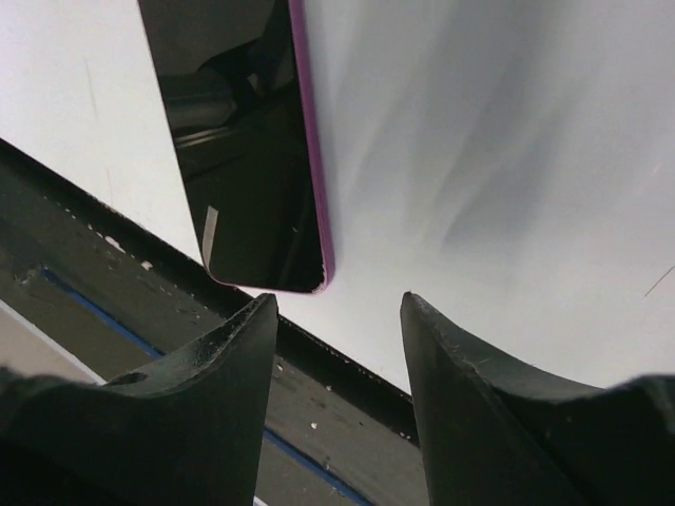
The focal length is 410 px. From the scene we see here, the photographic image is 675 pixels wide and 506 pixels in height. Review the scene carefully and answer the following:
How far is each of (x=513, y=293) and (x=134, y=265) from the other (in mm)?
203

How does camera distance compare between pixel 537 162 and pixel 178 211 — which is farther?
pixel 178 211

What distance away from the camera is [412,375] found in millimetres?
122

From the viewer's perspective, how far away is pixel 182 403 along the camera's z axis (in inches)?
2.39

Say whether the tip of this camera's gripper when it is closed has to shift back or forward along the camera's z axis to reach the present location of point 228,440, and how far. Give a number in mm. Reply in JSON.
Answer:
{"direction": "back", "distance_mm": 66}

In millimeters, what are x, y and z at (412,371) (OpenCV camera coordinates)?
(22, 37, 122)

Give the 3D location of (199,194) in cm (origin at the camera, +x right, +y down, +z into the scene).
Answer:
(-6.5, -2.5, 19.3)

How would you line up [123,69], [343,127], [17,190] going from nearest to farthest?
[343,127] < [123,69] < [17,190]

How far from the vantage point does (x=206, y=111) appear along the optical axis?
0.17 meters

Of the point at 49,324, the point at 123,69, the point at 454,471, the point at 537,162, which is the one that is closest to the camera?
the point at 454,471

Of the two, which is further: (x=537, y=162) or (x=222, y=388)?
(x=537, y=162)

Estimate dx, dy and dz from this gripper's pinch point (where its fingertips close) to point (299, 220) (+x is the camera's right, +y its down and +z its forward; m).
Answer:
(-0.016, -0.028, 0.026)

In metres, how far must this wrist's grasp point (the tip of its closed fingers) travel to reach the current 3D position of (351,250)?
0.03

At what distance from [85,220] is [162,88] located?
111 millimetres

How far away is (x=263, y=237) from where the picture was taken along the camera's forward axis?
0.19 metres

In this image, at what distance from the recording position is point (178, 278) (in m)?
0.23

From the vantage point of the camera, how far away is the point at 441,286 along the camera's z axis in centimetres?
16.5

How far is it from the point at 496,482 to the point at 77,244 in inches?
10.61

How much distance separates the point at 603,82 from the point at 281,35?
10.7 centimetres

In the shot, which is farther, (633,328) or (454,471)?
(633,328)

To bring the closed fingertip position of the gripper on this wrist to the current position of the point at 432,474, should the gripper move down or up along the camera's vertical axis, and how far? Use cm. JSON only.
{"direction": "down", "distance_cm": 3.7}

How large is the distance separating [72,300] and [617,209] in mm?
313

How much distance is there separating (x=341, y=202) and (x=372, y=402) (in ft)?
0.34

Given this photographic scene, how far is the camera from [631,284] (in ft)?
0.45

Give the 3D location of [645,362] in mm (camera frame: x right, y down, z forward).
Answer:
(109, 41, 143)

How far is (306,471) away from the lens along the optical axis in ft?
0.79

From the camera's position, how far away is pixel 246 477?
98 mm
